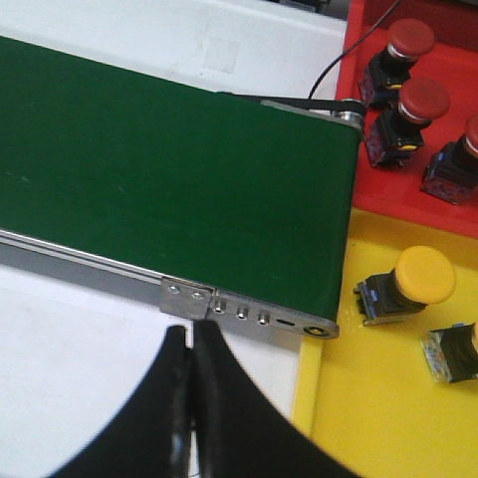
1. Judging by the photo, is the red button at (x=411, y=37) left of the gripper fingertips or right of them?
Right.
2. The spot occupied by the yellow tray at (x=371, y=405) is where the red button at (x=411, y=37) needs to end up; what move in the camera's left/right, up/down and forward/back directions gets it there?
5.1 centimetres left, 27.7 centimetres down, 5.1 centimetres back.
